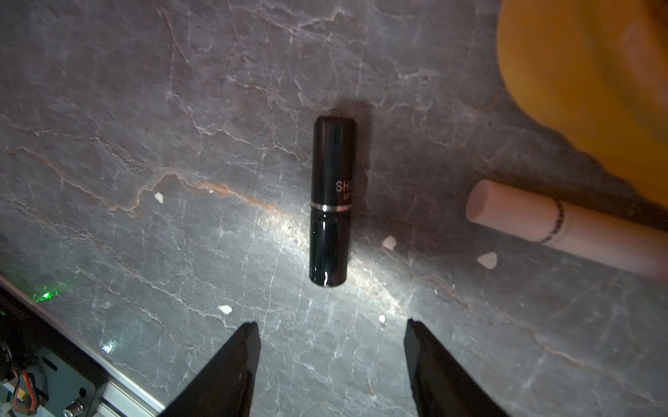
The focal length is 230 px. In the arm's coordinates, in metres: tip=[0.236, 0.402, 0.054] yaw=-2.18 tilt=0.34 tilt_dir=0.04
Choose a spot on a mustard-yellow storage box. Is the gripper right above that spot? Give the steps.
Mustard-yellow storage box: at (585, 72)
Where the gripper would land: (345, 283)
Gap right in the image ≈ 0.094 m
Gap up in the image ≈ 0.098 m
Image right, in the arm's axes = (cos(yaw), sin(yaw)) = (cos(-2.18), sin(-2.18)) = (-0.572, -0.820)
Image up, in the arm's axes = (-sin(yaw), cos(yaw)) = (0.820, -0.572)
Move = gap right · image right + gap up · image up = 0.094 · (-0.572, -0.820) + 0.098 · (0.820, -0.572) = (0.027, -0.133) m
New position = tip + move = (0.236, 0.402) + (0.027, -0.133) = (0.263, 0.269) m
Length of the move = √(0.027² + (-0.133)²) = 0.136 m
Lined up (within 0.02 m)? 0.136 ≥ 0.02, so no
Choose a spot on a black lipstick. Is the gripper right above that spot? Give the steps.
Black lipstick: at (332, 202)
Where the gripper would land: (345, 283)
Gap right in the image ≈ -0.004 m
Gap up in the image ≈ 0.048 m
Image right, in the arm's axes = (cos(yaw), sin(yaw)) = (cos(-2.18), sin(-2.18)) = (-0.572, -0.820)
Image up, in the arm's axes = (-sin(yaw), cos(yaw)) = (0.820, -0.572)
Move = gap right · image right + gap up · image up = -0.004 · (-0.572, -0.820) + 0.048 · (0.820, -0.572) = (0.042, -0.024) m
New position = tip + move = (0.236, 0.402) + (0.042, -0.024) = (0.278, 0.378) m
Length of the move = √(0.042² + (-0.024)²) = 0.048 m
Lined up (within 0.02 m)? 0.048 ≥ 0.02, so no
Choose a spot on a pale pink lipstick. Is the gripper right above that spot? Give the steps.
Pale pink lipstick: at (535, 222)
Where the gripper would land: (345, 283)
Gap right in the image ≈ 0.078 m
Gap up in the image ≈ 0.044 m
Image right, in the arm's axes = (cos(yaw), sin(yaw)) = (cos(-2.18), sin(-2.18)) = (-0.572, -0.820)
Image up, in the arm's axes = (-sin(yaw), cos(yaw)) = (0.820, -0.572)
Move = gap right · image right + gap up · image up = 0.078 · (-0.572, -0.820) + 0.044 · (0.820, -0.572) = (-0.009, -0.089) m
New position = tip + move = (0.236, 0.402) + (-0.009, -0.089) = (0.227, 0.313) m
Length of the move = √((-0.009)² + (-0.089)²) = 0.089 m
Lined up (within 0.02 m)? 0.089 ≥ 0.02, so no
